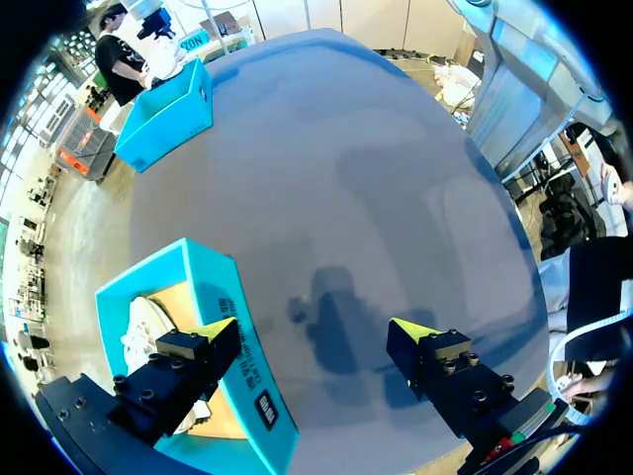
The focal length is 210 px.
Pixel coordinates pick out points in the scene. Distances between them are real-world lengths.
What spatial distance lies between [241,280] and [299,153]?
28.0 centimetres

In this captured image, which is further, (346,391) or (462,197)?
(462,197)

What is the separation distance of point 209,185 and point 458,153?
591mm

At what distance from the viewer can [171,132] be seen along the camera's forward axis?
0.424 m

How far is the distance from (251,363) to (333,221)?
27.2 cm

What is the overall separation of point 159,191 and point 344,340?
1.875 ft

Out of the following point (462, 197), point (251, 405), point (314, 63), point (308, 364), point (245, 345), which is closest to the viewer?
point (251, 405)

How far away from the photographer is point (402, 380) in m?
0.279

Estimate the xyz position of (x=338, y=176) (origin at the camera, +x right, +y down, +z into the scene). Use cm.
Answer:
(4.6, -12.7, 39.0)

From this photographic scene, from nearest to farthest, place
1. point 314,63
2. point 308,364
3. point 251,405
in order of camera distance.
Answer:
1. point 251,405
2. point 308,364
3. point 314,63

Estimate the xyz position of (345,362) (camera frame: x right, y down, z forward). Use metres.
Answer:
(0.051, 0.198, 0.301)

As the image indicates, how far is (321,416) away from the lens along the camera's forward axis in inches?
10.81

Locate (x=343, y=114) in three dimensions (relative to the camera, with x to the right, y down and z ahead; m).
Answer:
(0.070, -0.311, 0.438)

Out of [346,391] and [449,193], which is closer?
[346,391]

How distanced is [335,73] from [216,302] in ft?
2.253

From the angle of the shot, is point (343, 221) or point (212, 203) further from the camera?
point (212, 203)

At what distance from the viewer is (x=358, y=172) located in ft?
1.276

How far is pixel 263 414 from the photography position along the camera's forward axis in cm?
21.1

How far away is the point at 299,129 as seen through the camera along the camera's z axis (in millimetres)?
436

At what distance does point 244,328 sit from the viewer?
296 mm

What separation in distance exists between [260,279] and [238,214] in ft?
0.452

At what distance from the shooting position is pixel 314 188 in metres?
0.388

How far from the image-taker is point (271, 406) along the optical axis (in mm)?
243
